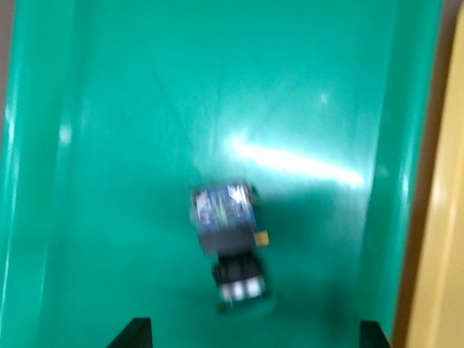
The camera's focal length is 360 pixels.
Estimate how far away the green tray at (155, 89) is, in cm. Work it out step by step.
Real size ≈ 25.0 cm
Edges: (1, 168), (409, 211)
Apparent size = √((409 − 1)² + (211 − 168)²) = 410 px
Distance from the camera = focal length × real size ÷ apparent size = 360 × 25.0 ÷ 410 = 22.0 cm
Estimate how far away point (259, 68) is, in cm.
23.1
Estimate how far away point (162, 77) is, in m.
0.234
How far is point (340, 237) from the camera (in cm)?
23.2
